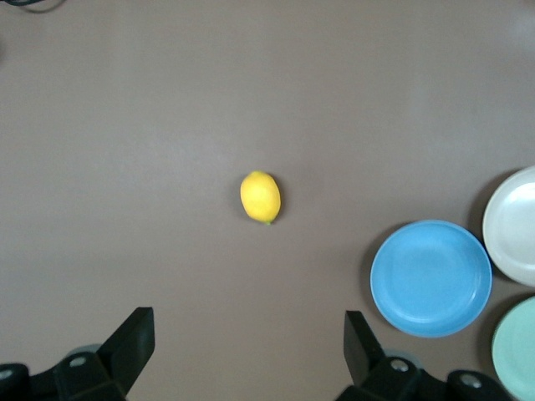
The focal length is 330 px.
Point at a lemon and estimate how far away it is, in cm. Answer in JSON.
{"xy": [259, 191], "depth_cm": 51.9}
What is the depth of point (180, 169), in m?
0.581
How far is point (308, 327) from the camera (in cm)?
57.7
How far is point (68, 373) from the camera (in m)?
0.102
